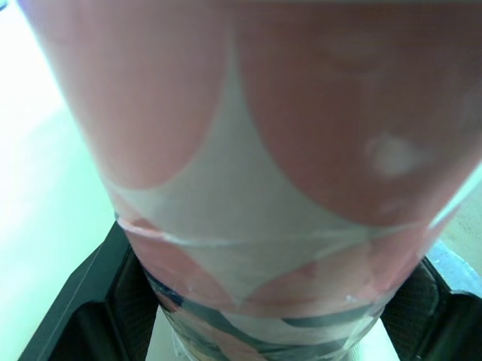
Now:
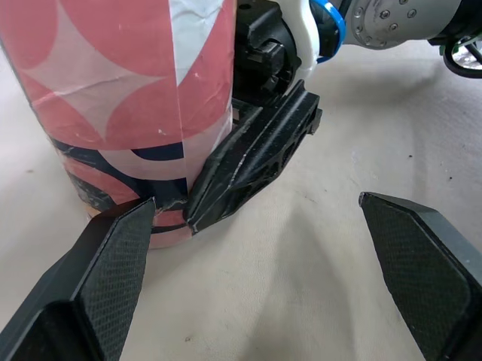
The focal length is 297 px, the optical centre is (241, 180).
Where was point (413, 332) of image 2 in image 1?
on the gripper
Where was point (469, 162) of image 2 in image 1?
out of view
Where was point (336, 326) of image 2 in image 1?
out of view
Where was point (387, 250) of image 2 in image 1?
on the gripper
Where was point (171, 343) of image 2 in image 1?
out of view
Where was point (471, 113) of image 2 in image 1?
out of view
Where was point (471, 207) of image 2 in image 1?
out of view
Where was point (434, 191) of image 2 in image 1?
out of view
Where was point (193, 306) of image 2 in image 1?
out of view
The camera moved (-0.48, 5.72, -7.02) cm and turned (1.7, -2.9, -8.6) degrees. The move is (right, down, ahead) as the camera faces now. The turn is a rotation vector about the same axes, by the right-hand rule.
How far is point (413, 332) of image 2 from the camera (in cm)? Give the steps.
In image 1: it moves with the camera, so can't triangulate
Estimated depth: about 7.3 cm
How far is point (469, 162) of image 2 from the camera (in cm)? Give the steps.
In image 1: out of view, so can't triangulate
Estimated depth: about 16.6 cm
